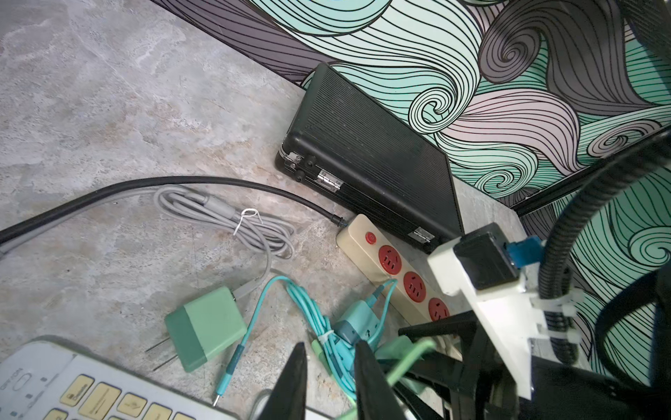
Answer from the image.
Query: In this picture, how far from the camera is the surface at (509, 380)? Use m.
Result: about 0.146 m
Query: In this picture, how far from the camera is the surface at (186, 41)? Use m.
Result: about 0.338 m
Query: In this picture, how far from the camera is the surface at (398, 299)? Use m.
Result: about 0.293 m
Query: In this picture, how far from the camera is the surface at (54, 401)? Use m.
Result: about 0.138 m
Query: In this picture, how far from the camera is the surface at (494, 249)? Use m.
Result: about 0.132 m
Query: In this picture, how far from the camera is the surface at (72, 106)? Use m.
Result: about 0.222 m
